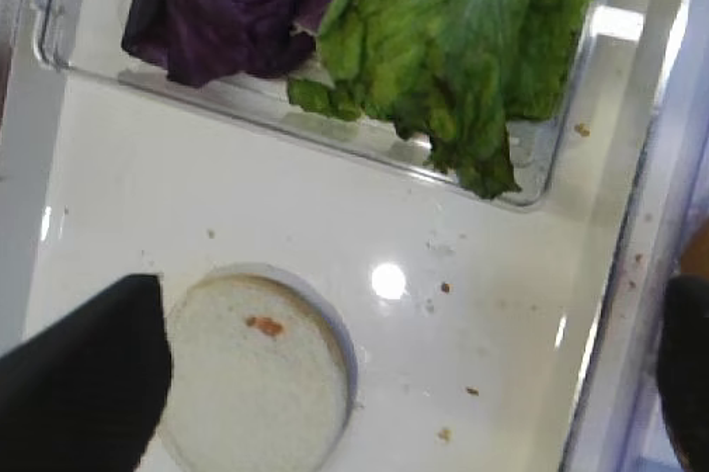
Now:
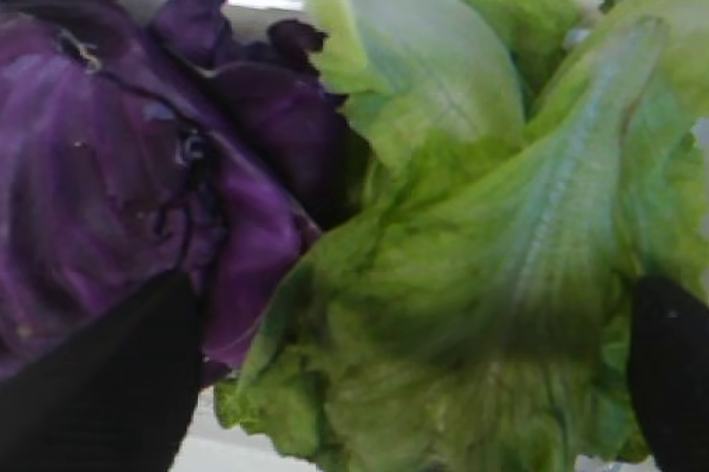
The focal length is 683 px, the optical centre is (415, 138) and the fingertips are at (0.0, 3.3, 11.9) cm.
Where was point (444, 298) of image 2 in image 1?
out of view
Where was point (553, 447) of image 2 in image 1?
[493, 75]
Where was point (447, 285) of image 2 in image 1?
out of view
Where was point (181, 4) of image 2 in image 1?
out of view
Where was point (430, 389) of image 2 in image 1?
[429, 13]
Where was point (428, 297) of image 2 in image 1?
out of view
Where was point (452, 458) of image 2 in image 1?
[437, 58]
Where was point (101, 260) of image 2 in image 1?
out of view
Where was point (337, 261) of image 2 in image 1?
out of view
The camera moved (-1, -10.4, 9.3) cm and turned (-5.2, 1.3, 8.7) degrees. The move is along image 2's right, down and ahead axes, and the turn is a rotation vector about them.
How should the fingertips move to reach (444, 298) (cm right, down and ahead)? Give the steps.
In image 1: out of view, so can't triangulate
Depth by eye ≈ 11.8 cm
Right of the camera = (x − centre x) × depth ÷ focal length = (444 − 415) × 11.8 ÷ 683 = 0.5 cm
Down from the camera = (y − centre y) × depth ÷ focal length = (298 − 138) × 11.8 ÷ 683 = 2.8 cm
From the fingertips = (right, down, depth) − fingertips = (0.5, 2.8, 11.8) − (0.0, 3.3, 11.9) = (0.5, -0.5, -0.1) cm
Is that point where the fingertips would close? yes
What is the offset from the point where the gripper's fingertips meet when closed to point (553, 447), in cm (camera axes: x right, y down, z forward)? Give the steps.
In image 1: (493, 75)
Lens distortion: small
With the camera's turn undone = (493, 75) rotated by (5.2, -1.3, -8.7) degrees = (463, 2)
Disparity in y = 2 − 447 = -445 px
Pixels from centre = 2 − 138 = -136 px
Depth = (focal length × move down − pixels from centre × move ahead) ÷ disparity = (683 × (-10.4) − (-136) × 9.3) ÷ (-445) = (-7103.2 − (-1264.8)) ÷ (-445) = -5838.4 ÷ (-445) = 13.1 cm
Right of the camera = (x − centre x) × depth ÷ focal length = (553 − 415) × 13.1 ÷ 683 = 2.6 cm
Down from the camera = (y − centre y) × depth ÷ focal length = (447 − 138) × 13.1 ÷ 683 = 5.9 cm
From the fingertips = (right, down, depth) − fingertips = (2.6, 5.9, 13.1) − (0.0, 3.3, 11.9) = (2.6, 2.6, 1.2) cm
Is that point where the fingertips would close? no
